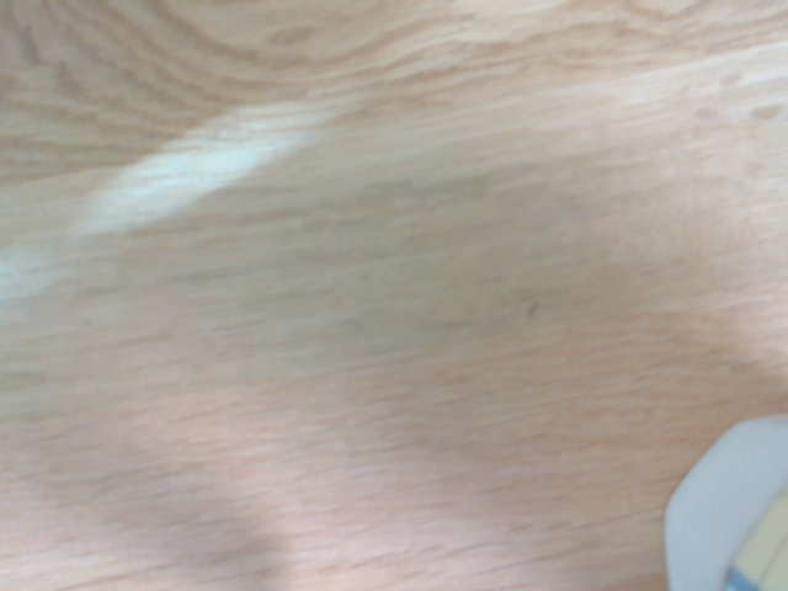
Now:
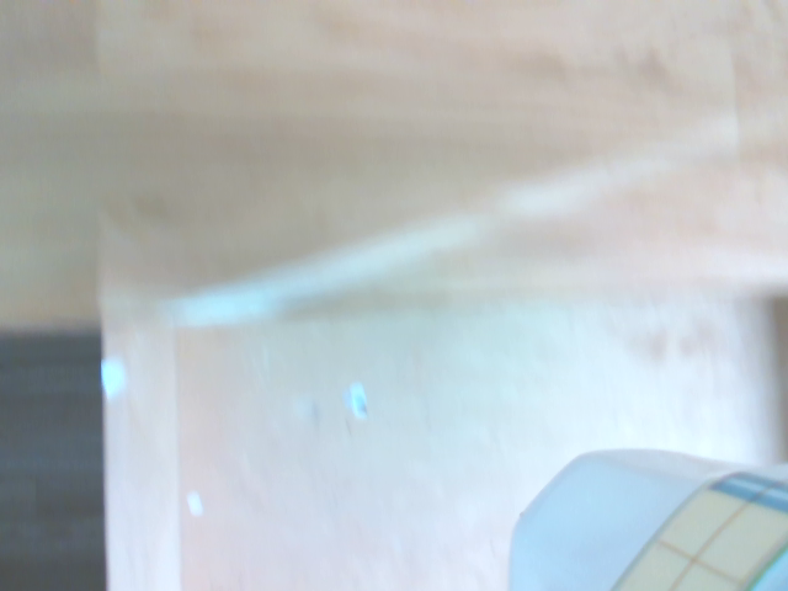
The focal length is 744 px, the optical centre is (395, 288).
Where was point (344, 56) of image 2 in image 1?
out of view
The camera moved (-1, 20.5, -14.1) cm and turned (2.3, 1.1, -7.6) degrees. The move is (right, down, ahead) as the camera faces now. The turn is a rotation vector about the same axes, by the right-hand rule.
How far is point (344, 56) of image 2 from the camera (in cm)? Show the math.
Match in image 1: out of view, so can't triangulate
Depth ≈ 29.8 cm
